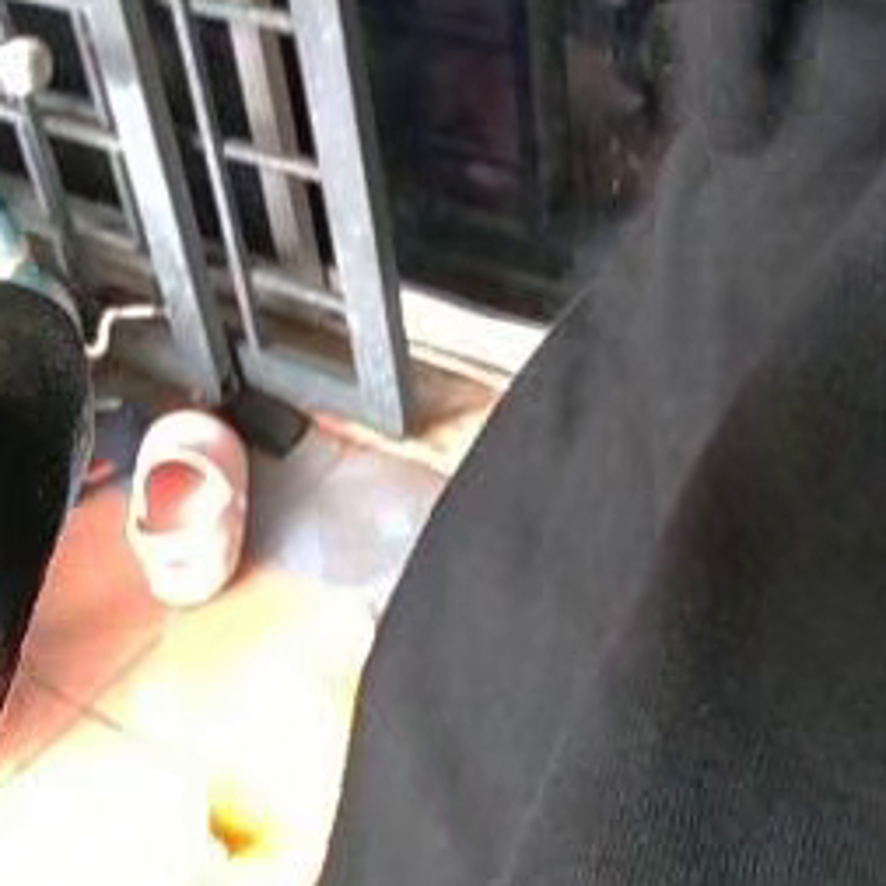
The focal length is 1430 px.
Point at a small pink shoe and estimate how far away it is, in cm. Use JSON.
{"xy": [194, 467], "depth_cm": 114.9}
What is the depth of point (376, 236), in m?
1.077
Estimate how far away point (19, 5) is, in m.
1.172
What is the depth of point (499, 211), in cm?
118.8
